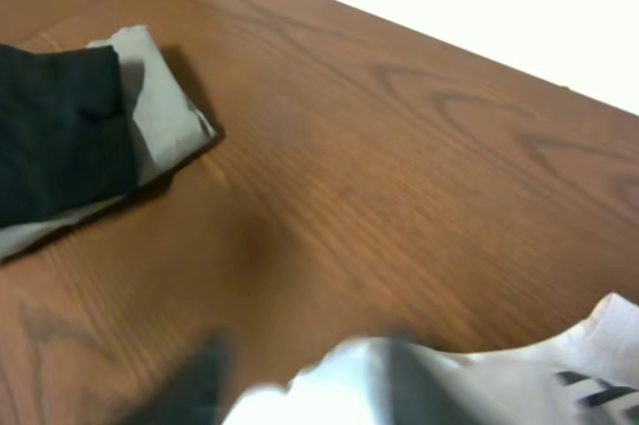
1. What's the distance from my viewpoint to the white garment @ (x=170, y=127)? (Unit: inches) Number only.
18
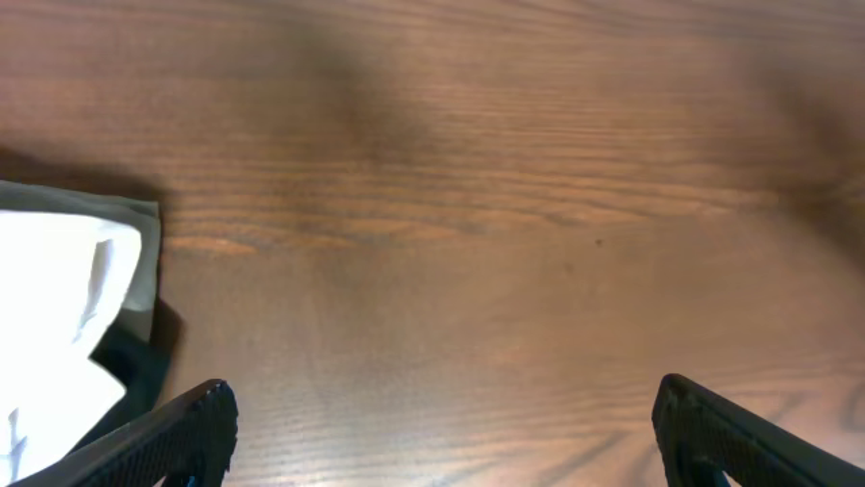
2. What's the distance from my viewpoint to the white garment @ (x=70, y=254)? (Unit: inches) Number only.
9
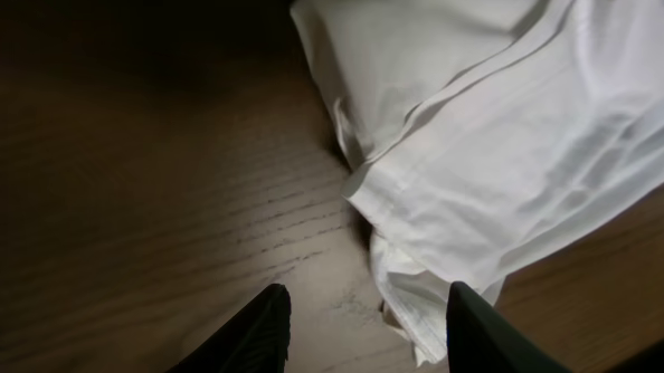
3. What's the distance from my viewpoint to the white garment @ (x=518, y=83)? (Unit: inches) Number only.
6
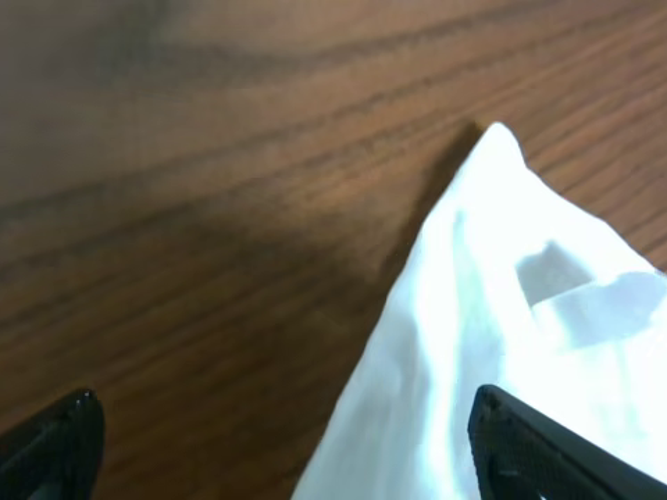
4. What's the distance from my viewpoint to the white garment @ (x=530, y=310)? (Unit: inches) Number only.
5
